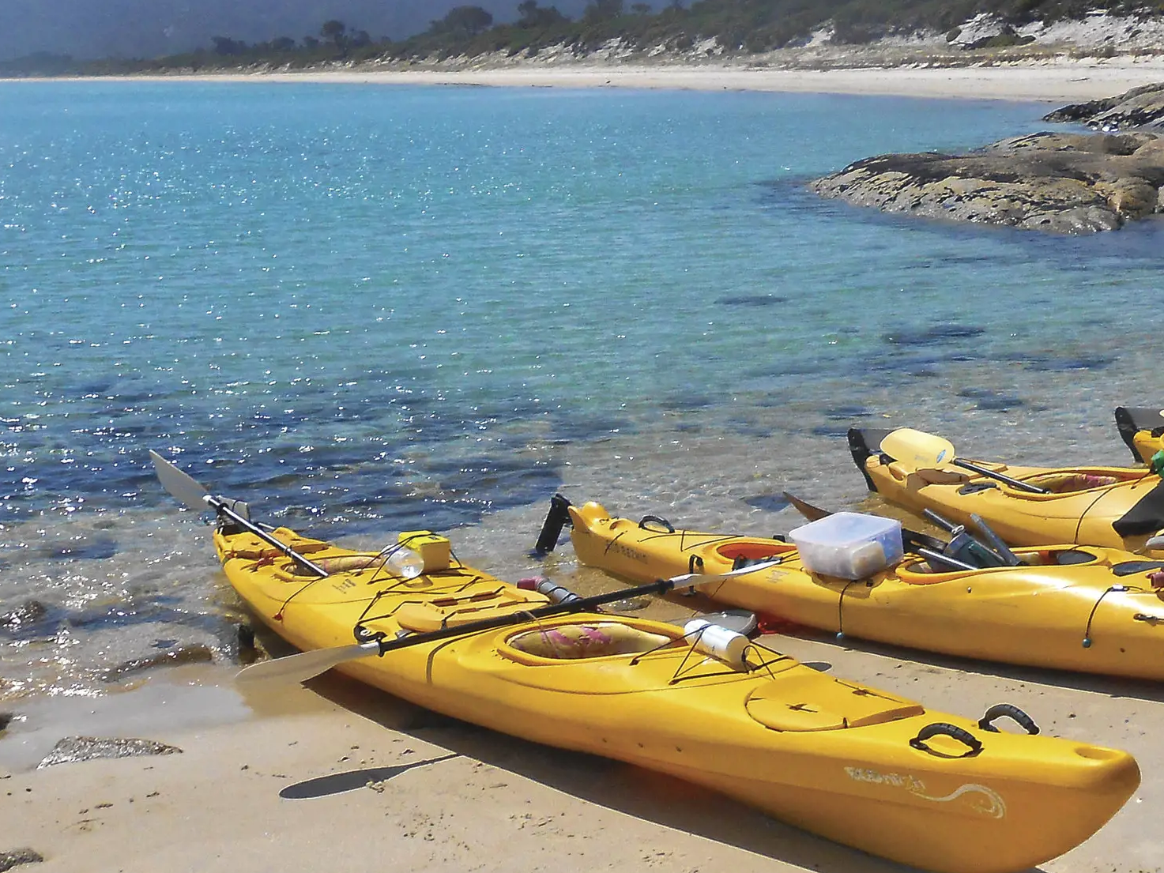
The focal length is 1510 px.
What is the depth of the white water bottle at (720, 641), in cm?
589.5
